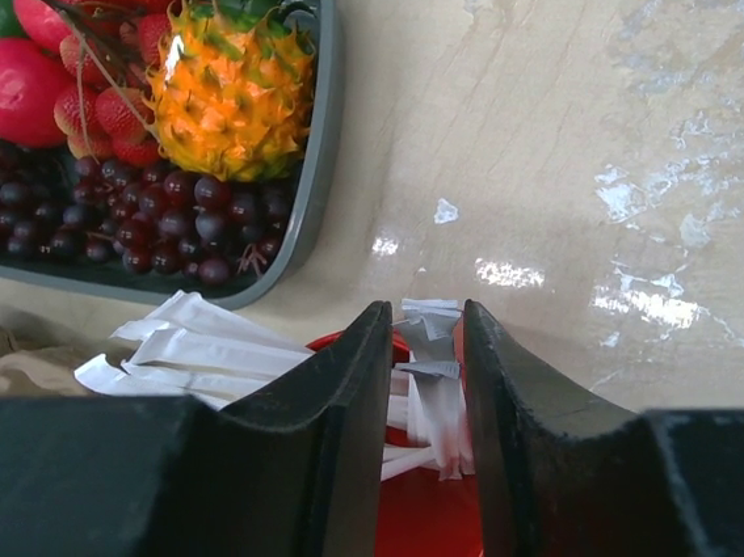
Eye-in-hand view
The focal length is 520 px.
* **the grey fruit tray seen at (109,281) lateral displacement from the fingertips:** 22.3 cm left
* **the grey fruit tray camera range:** 35.7 cm
